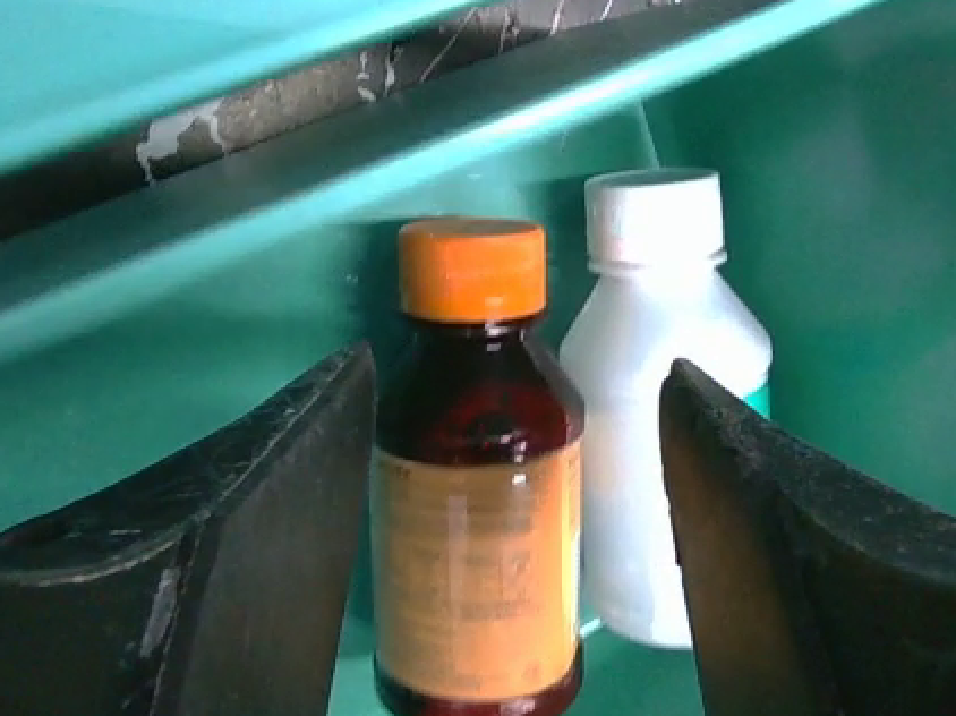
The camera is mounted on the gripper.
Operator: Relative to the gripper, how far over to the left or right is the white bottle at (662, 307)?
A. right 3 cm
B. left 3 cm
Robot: A. right 3 cm
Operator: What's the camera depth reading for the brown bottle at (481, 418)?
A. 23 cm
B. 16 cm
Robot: B. 16 cm
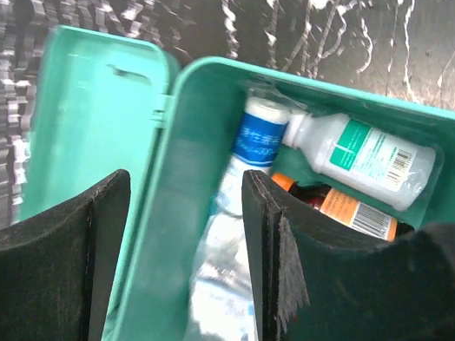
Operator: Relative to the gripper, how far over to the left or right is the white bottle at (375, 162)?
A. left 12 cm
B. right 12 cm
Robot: B. right 12 cm
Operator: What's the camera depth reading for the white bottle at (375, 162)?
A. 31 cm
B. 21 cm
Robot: B. 21 cm
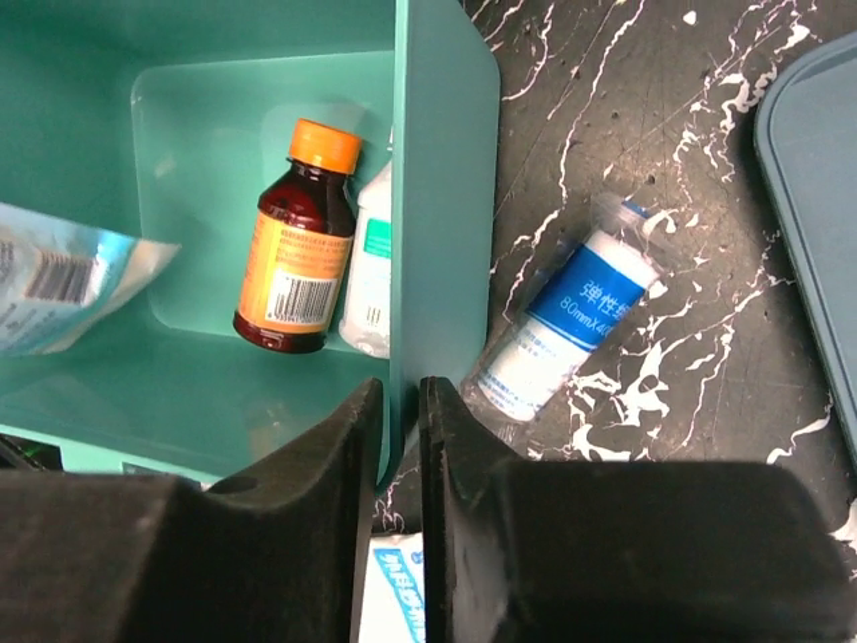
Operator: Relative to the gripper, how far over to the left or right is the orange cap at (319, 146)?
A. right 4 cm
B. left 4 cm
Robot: B. left 4 cm
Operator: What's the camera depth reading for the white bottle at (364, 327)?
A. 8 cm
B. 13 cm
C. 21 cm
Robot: C. 21 cm
